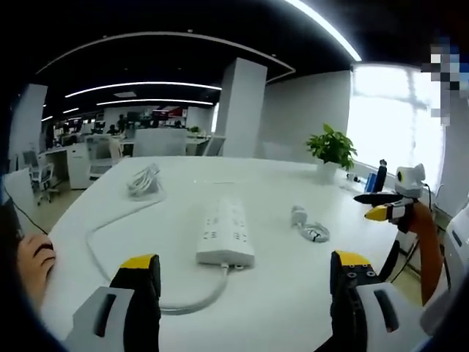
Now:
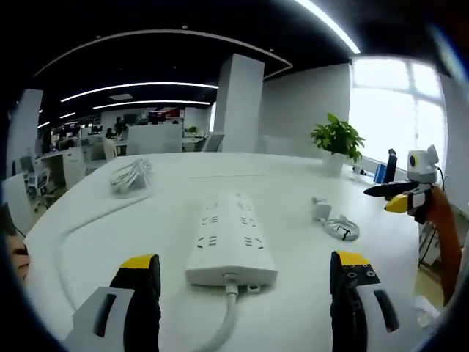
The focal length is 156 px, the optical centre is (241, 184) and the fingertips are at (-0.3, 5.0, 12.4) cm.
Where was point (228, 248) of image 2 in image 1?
[224, 240]
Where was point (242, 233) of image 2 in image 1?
[234, 230]
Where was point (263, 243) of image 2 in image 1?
[247, 238]
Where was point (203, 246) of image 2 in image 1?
[207, 238]
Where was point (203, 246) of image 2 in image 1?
[207, 237]
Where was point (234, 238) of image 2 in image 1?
[228, 233]
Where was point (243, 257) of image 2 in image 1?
[233, 245]
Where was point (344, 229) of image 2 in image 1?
[316, 232]
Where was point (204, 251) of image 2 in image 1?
[207, 241]
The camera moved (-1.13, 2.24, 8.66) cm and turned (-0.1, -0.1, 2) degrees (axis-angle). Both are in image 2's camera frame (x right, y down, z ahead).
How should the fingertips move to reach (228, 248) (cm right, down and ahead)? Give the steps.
Same point in image 1: (224, 240)
Lens distortion: small
With the camera's turn undone = (224, 240) rotated by (0.1, 0.1, -2) degrees = (226, 240)
Shift in y = 240 - 248 = -8 px, too small to triangulate
Depth by eye ~ 14.8 cm
Right of the camera ~ -1.3 cm
Down from the camera ~ 6.5 cm
Offset = (right, down, depth) - fingertips = (-1.3, 6.5, 14.8) - (-0.3, 5.0, 12.4) = (-1.0, 1.5, 2.4) cm
Between the fingers? no
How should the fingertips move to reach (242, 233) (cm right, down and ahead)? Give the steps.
Same point in image 1: (234, 230)
Lens distortion: small
With the camera's turn undone = (234, 230) rotated by (0.1, 0.1, -2) degrees = (236, 230)
Shift in x = 236 - 242 = -6 px, too small to triangulate
Depth by eye ~ 17.9 cm
Right of the camera ~ 0.2 cm
Down from the camera ~ 5.9 cm
Offset = (right, down, depth) - fingertips = (0.2, 5.9, 17.9) - (-0.3, 5.0, 12.4) = (0.5, 0.9, 5.5) cm
Between the fingers? no
